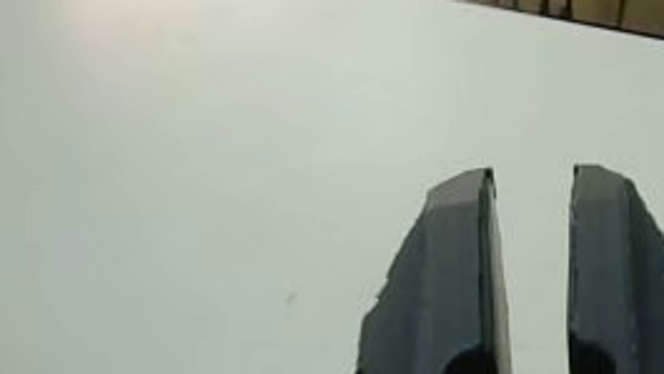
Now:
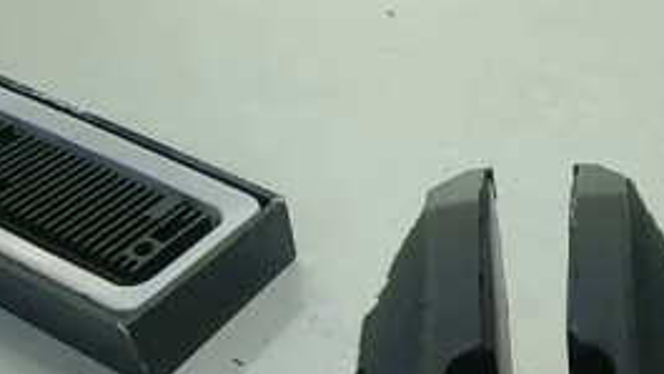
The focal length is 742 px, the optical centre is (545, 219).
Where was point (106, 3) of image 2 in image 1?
out of view
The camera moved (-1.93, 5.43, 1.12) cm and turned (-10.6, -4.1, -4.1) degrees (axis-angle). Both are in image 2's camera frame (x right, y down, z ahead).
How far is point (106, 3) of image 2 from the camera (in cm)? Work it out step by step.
Match in image 1: out of view, so can't triangulate
Depth ≈ 28.9 cm
